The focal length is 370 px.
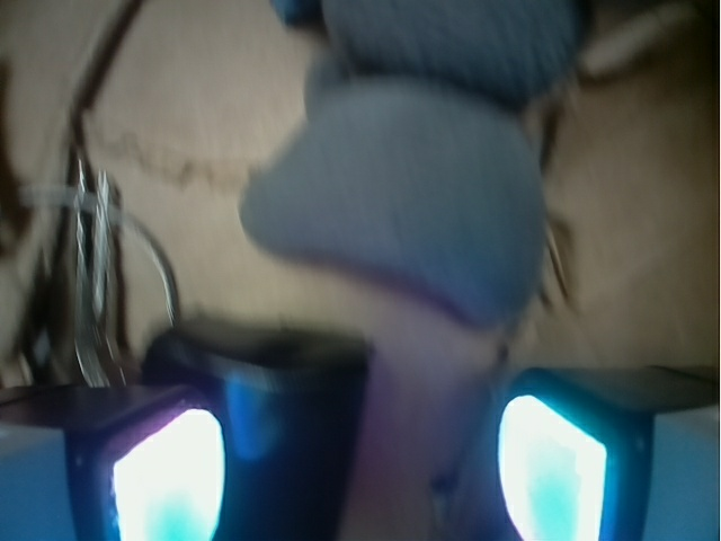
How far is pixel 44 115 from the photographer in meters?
0.080

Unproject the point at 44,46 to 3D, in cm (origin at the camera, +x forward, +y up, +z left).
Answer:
(8.0, 5.5, 7.2)

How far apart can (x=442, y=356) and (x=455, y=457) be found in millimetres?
24

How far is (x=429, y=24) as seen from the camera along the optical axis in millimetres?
46

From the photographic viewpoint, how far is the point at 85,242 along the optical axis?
0.080 meters

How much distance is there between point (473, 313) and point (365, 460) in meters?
0.044

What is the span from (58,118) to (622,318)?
13.5 centimetres

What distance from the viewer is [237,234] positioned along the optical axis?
0.083m

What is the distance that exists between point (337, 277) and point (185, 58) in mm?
61

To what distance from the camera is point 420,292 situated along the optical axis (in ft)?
0.274

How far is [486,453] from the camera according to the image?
0.085m

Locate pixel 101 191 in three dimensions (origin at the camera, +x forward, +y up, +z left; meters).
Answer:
(0.081, 0.019, 0.054)

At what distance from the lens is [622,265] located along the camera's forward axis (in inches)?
3.15

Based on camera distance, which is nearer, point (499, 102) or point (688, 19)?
point (499, 102)

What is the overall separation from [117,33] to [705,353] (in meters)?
0.158

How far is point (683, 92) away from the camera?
0.075m

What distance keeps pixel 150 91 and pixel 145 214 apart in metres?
0.028

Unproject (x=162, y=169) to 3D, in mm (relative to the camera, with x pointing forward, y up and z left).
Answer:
(82, 24, 40)

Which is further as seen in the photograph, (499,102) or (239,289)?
(239,289)

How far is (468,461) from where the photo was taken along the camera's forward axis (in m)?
0.085
